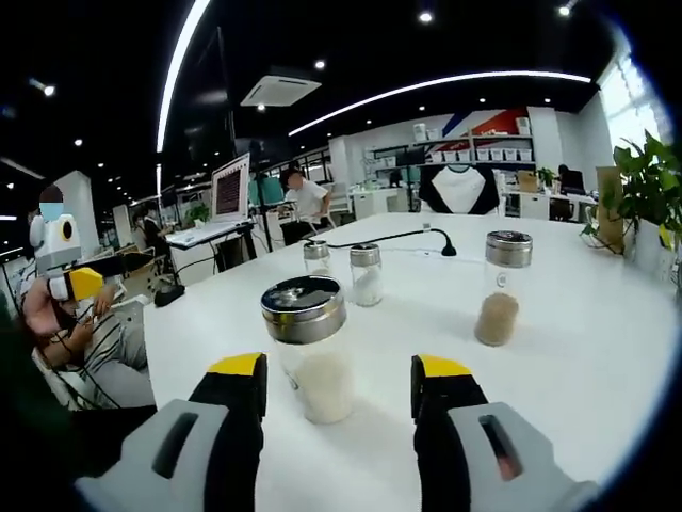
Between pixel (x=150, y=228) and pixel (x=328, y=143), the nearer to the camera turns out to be pixel (x=150, y=228).
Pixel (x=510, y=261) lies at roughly 0.17 m from the camera.
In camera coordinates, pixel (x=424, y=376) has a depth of 0.08 m.
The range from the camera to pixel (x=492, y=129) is 3.46 m.
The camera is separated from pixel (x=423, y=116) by 4.51 m.
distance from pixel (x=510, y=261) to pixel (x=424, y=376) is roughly 0.16 m
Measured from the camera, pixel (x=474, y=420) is 0.04 m away.
